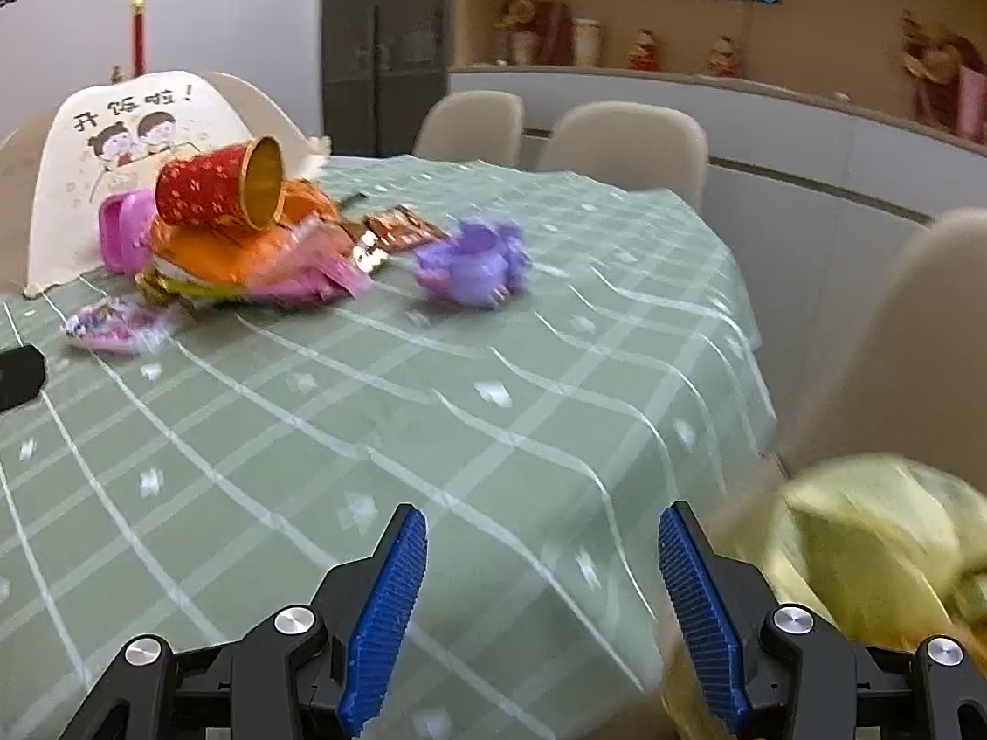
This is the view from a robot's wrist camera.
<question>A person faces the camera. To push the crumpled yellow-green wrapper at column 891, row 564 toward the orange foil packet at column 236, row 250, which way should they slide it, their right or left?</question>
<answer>right</answer>
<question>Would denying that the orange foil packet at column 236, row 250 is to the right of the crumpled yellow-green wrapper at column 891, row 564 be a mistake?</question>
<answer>no</answer>
